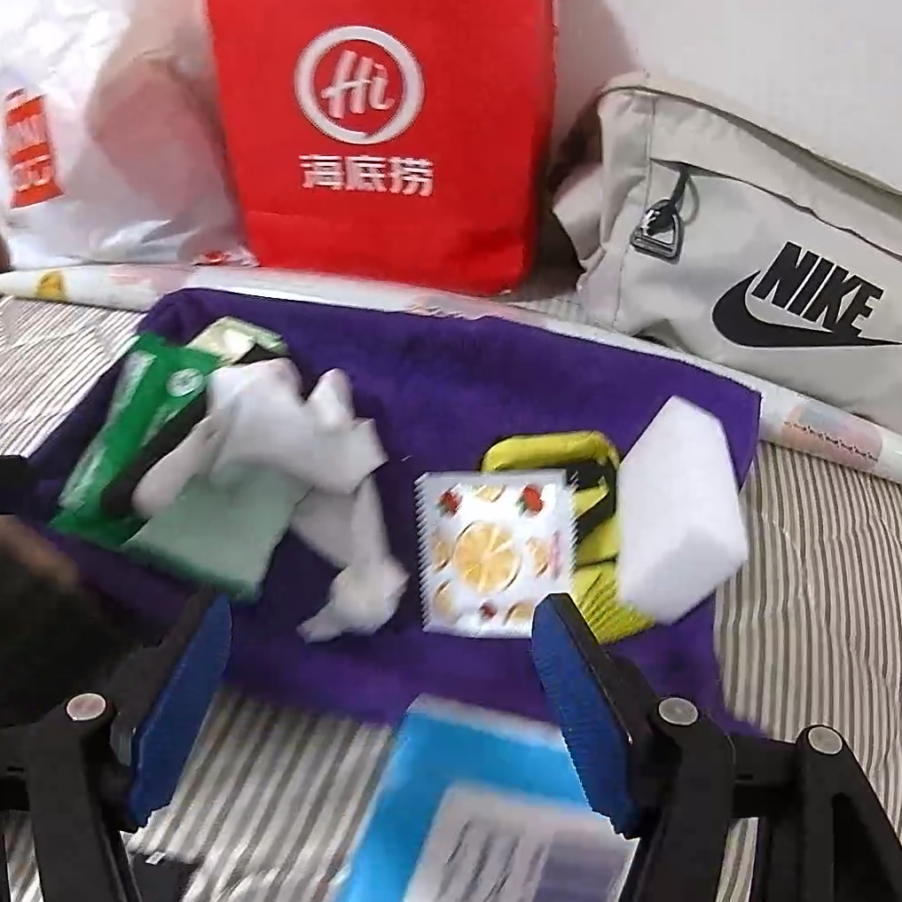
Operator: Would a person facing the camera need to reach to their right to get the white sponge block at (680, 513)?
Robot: No
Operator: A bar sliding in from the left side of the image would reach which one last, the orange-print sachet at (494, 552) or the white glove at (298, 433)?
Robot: The orange-print sachet
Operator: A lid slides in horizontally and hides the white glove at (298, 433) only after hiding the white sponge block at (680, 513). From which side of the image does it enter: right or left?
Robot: Right
